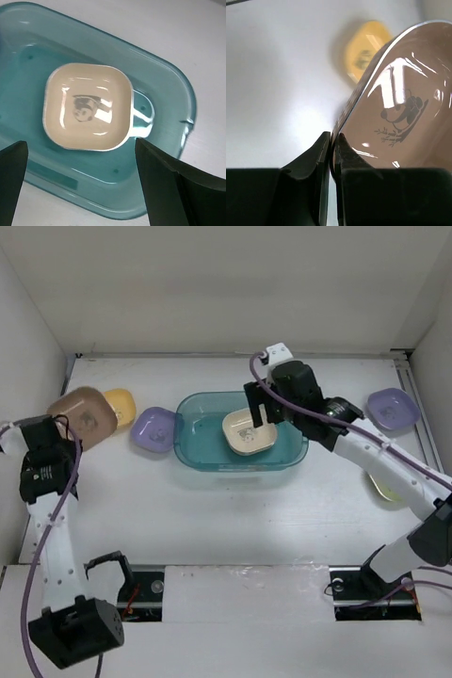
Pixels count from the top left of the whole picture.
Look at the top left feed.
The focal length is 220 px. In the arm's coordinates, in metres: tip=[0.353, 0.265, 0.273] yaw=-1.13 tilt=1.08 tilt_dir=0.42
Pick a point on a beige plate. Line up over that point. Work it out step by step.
Beige plate: pixel (88, 106)
Going straight down, the gripper lands at: (81, 154)
Offset right in the picture ≈ 0.011 m
Offset up in the picture ≈ 0.080 m
Picture right, in the arm's axes = (cos(yaw), sin(yaw)) = (cos(-1.13), sin(-1.13)) = (0.427, -0.904)
Picture up, in the arm's axes = (-sin(yaw), cos(yaw)) = (0.904, 0.427)
Move = offset right · picture right + offset up · picture up = 0.011 · (0.427, -0.904) + 0.080 · (0.904, 0.427) = (0.077, 0.024) m
New position = tip + move = (0.353, 0.265) + (0.077, 0.024) = (0.430, 0.289) m
Distance to move = √(0.077² + 0.024²) = 0.081 m
Already lined up (within 0.02 m)? 0.081 ≥ 0.02, so no
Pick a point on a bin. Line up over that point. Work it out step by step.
Bin: pixel (169, 76)
Going straight down, the gripper lands at: (81, 154)
Offset right in the picture ≈ 0.139 m
Offset up in the picture ≈ 0.116 m
Picture right, in the arm's axes = (cos(yaw), sin(yaw)) = (cos(-1.13), sin(-1.13)) = (0.427, -0.904)
Picture up, in the arm's axes = (-sin(yaw), cos(yaw)) = (0.904, 0.427)
Move = offset right · picture right + offset up · picture up = 0.139 · (0.427, -0.904) + 0.116 · (0.904, 0.427) = (0.164, -0.076) m
New position = tip + move = (0.353, 0.265) + (0.164, -0.076) = (0.517, 0.189) m
Distance to move = √(0.164² + (-0.076)²) = 0.181 m
Already lined up (within 0.02 m)? 0.181 ≥ 0.02, so no
